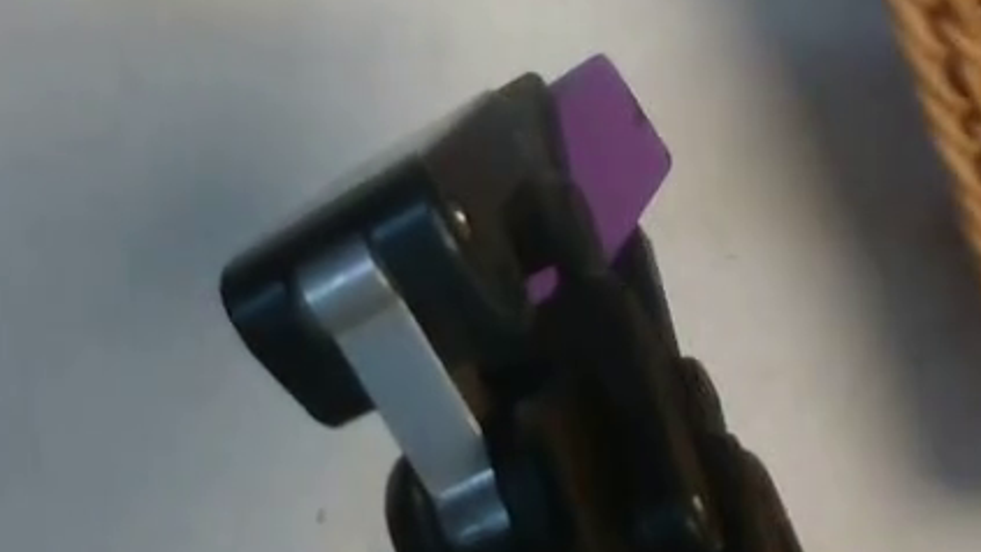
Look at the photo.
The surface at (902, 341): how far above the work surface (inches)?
around 0.0in
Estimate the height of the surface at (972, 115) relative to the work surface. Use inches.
around 2.6in
